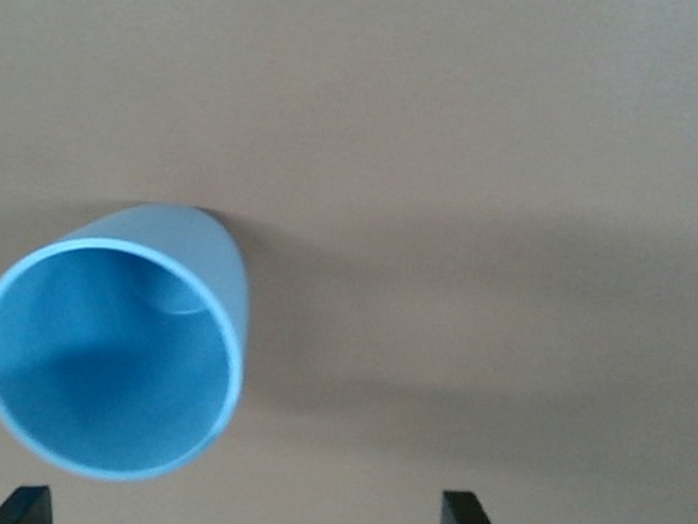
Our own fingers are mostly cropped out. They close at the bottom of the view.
Operator: Along the approach axis only, how far from the fingertips to the blue cup at x=111, y=340? Tell me briefly.
Robot: 10.2 cm or so.
Operator: what's the in-plane offset to the blue cup at x=111, y=340 from the tool tip's line
Tell me briefly.
Robot: The move is 6.1 cm left and 1.8 cm up.
